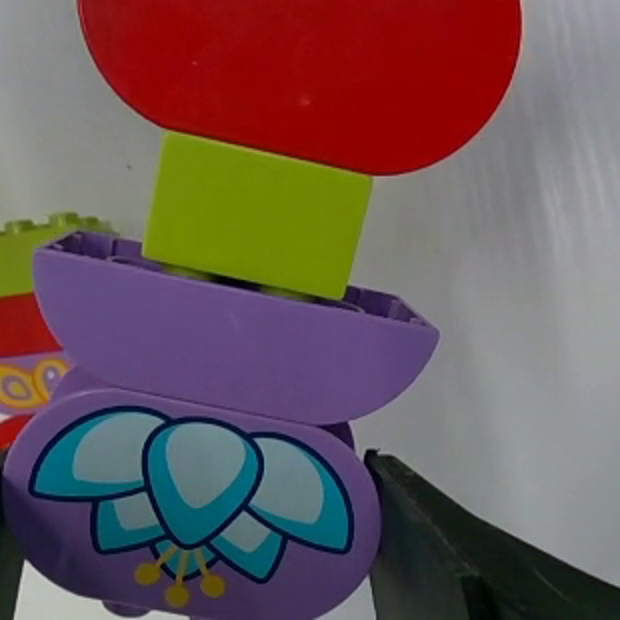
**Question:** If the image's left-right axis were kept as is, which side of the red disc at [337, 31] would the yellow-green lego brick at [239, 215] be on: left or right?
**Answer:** left

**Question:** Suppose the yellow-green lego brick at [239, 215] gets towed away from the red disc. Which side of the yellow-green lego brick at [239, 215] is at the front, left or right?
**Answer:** left

